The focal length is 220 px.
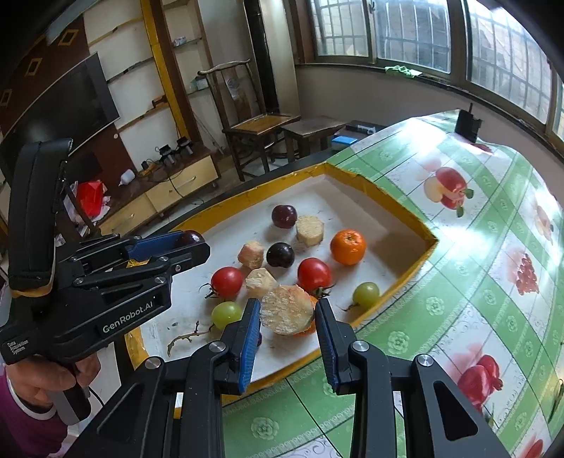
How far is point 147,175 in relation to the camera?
1.510m

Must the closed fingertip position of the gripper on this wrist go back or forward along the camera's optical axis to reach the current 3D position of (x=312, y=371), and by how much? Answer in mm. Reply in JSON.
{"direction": "forward", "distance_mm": 32}

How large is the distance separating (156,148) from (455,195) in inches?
80.19

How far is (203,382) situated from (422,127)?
18.80 inches

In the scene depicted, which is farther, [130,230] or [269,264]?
[130,230]

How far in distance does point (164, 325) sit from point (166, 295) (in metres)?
0.124

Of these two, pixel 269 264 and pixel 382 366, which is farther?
pixel 269 264

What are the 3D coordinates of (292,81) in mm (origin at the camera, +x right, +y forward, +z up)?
(79, 1427, 1433)

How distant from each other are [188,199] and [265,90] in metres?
1.121

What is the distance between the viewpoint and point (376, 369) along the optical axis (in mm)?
63

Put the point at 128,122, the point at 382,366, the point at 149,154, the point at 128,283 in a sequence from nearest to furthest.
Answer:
the point at 382,366
the point at 128,283
the point at 128,122
the point at 149,154

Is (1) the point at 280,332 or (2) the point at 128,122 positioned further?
(2) the point at 128,122

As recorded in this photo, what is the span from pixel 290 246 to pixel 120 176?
1993 mm

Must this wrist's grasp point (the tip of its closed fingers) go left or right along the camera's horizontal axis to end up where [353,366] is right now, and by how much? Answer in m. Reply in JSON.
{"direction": "right", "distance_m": 0.025}

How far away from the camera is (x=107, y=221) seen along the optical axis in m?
1.278

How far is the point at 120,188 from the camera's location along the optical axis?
1494 millimetres

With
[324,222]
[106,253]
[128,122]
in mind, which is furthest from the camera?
[128,122]

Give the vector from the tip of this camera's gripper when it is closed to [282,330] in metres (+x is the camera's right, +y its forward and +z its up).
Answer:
(-0.002, -0.020, -0.006)

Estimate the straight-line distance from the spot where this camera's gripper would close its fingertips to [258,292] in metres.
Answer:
0.071

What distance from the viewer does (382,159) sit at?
0.965 ft

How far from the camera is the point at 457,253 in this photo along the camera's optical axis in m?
0.205

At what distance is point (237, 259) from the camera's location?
242mm

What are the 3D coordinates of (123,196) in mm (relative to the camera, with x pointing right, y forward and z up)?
(-1304, 1383, 442)

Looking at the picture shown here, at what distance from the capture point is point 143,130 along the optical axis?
4.442ft

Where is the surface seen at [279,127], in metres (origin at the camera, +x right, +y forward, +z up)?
(-0.027, 1.272, 0.811)

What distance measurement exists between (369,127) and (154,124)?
5.487 ft

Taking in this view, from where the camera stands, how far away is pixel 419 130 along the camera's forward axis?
304mm
